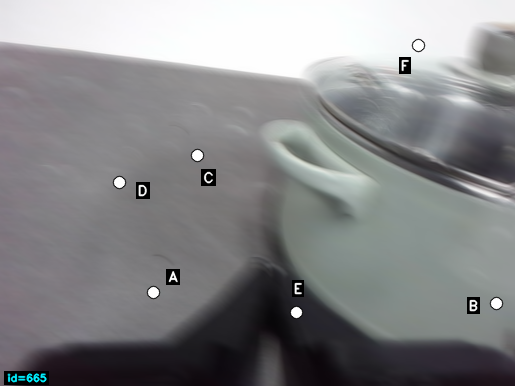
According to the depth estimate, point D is 373 mm from the camera.
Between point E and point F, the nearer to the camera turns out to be point E.
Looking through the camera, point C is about 441 mm away.
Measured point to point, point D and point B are 317 mm apart.
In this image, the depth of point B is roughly 204 mm.
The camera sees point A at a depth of 270 mm.
